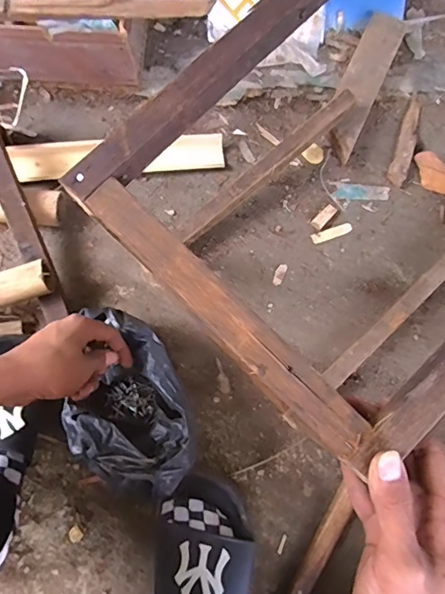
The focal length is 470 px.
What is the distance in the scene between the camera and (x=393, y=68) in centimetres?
70.9

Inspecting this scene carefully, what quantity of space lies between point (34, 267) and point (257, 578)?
44.2cm

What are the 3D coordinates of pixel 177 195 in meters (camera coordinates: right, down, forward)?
(-0.064, -0.143, 0.660)

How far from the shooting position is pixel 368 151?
26.92 inches

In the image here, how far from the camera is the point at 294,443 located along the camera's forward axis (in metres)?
0.58

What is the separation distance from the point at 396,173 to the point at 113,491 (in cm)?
56.2

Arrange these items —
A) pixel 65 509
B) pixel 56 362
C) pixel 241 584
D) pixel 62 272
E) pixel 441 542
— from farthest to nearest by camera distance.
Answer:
pixel 62 272, pixel 65 509, pixel 241 584, pixel 56 362, pixel 441 542

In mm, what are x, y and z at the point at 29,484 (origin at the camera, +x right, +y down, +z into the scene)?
(-230, 223, 553)

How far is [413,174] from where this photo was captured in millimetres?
677

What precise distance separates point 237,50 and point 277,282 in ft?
1.10

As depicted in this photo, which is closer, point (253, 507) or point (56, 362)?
point (56, 362)

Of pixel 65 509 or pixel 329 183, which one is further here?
pixel 329 183

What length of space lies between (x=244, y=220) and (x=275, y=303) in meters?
0.12

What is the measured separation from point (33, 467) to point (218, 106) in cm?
54.7

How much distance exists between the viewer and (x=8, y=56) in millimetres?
628

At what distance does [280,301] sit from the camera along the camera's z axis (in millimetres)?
623

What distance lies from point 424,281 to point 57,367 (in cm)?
44.6

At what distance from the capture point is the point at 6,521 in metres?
0.42

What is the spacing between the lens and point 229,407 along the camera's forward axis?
58.8cm

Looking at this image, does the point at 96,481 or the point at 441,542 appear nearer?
the point at 441,542

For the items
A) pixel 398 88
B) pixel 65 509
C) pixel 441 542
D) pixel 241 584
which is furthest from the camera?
pixel 398 88

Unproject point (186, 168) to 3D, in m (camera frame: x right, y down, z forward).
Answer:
(-0.052, -0.182, 0.662)

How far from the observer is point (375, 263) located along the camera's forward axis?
64.0cm
